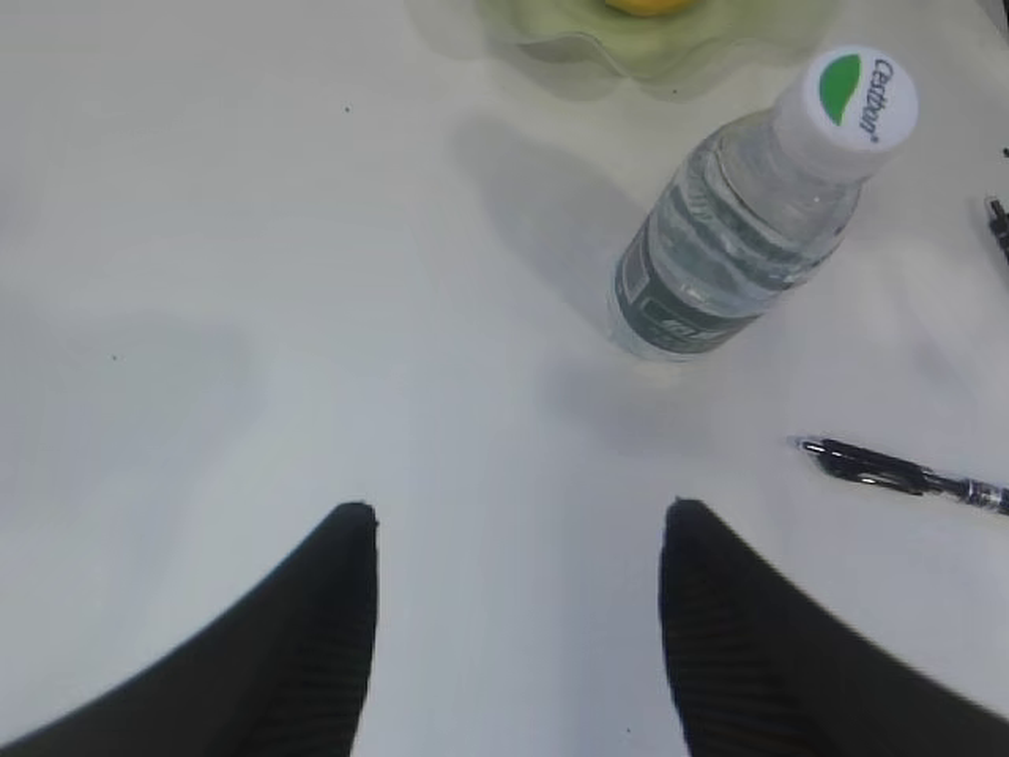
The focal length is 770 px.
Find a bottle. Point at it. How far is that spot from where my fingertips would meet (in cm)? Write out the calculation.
Where the fingertips would meet: pixel (520, 558), depth ≈ 12.0 cm
Bottle: pixel (733, 220), depth ≈ 24.0 cm
Forward = object depth - fingertip depth = 24.0 - 12.0 = 12.0 cm
Right of the fingertips ≈ 6.8 cm
Down from the fingertips ≈ -7.3 cm
Straight-line distance = sqrt(forward^2 + right^2 + down^2) = sqrt(12.0^2 + 6.8^2 + (-7.3)^2) = 15.6 cm
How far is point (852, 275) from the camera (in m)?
0.379
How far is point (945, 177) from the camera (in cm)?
40.0
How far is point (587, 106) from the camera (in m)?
0.387
